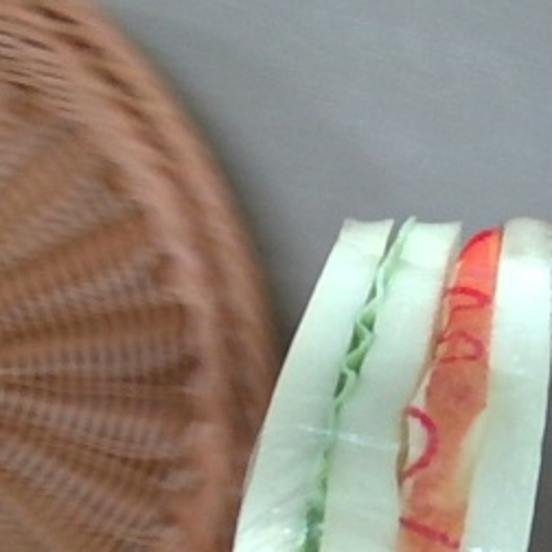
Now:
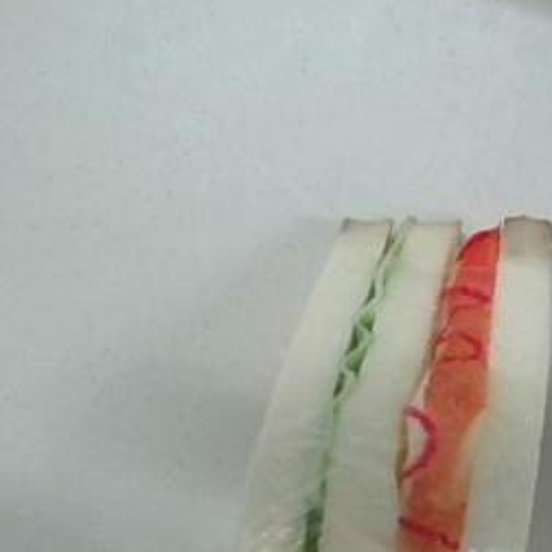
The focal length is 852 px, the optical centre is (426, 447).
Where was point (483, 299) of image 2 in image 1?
moved
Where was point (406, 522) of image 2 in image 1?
moved
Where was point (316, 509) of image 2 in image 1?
moved
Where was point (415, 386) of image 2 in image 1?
moved
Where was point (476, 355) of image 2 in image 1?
moved
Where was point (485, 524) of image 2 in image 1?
moved
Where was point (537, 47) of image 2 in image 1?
out of view
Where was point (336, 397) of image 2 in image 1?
moved
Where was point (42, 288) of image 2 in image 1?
out of view
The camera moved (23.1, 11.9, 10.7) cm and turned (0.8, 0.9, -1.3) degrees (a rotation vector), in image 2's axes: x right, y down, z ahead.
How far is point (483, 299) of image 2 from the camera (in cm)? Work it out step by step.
In image 1: it moved, so can't triangulate
Depth by eye ≈ 17.4 cm
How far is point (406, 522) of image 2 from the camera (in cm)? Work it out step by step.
In image 1: it moved, so can't triangulate
Depth by eye ≈ 14.3 cm
